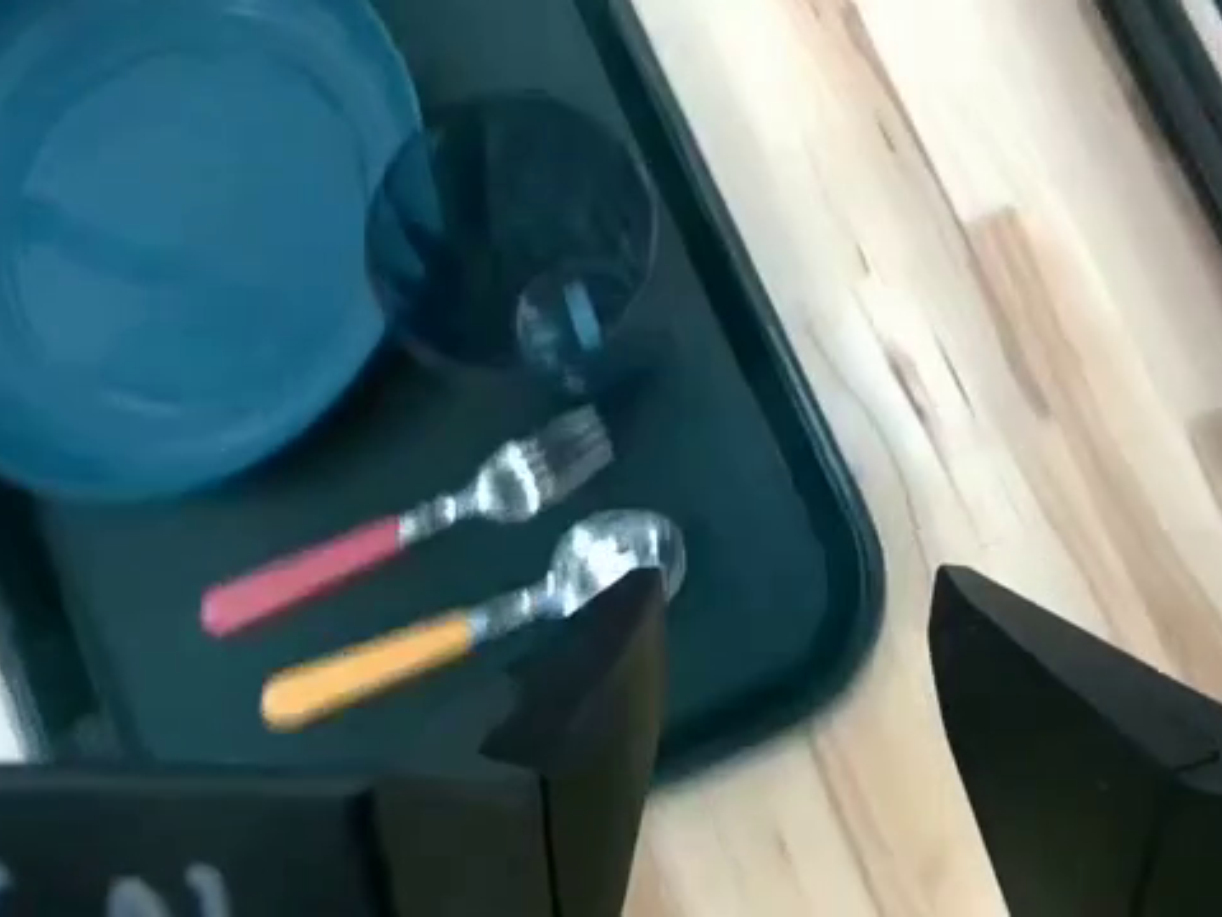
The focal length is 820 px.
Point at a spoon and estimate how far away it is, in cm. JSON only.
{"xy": [617, 543], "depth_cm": 34.3}
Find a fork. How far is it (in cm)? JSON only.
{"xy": [538, 469], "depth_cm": 35.7}
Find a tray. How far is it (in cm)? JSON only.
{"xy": [90, 574], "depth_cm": 36.5}
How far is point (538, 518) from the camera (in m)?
0.357
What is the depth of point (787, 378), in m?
0.335
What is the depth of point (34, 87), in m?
0.381
